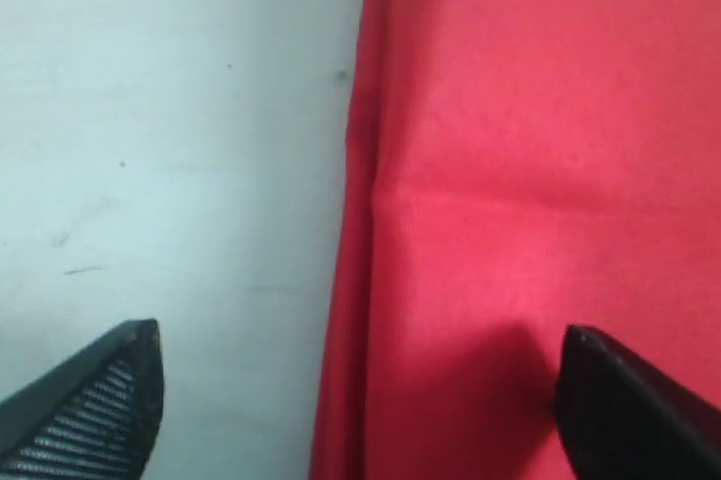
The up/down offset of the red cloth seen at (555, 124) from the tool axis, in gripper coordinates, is 41 millimetres up.
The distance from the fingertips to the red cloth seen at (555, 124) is 66 millimetres.
